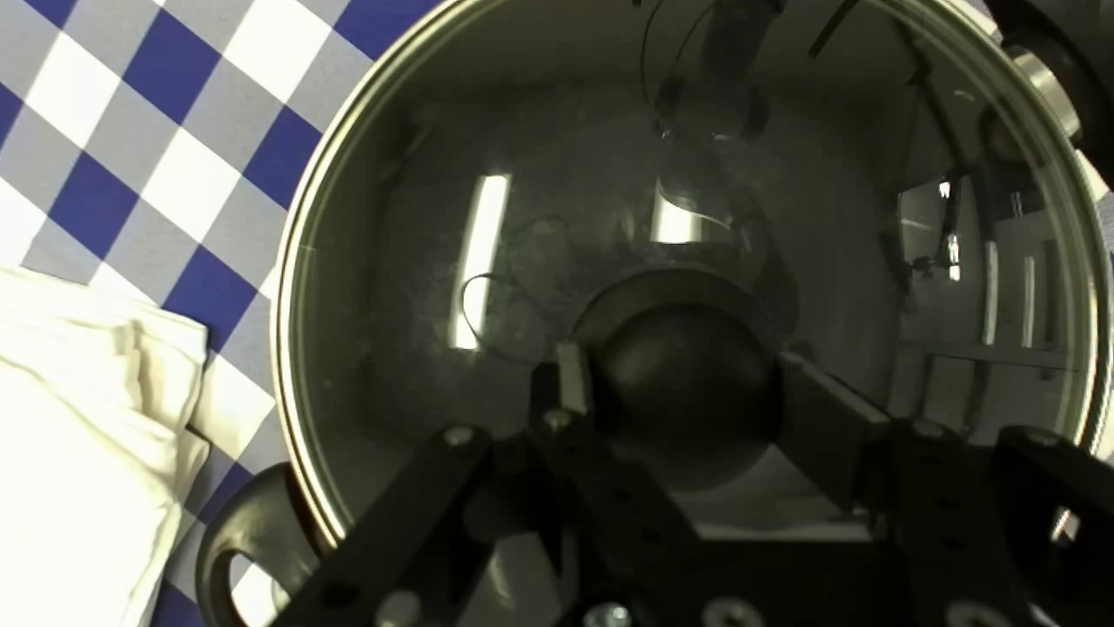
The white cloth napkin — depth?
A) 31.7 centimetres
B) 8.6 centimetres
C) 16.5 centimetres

A

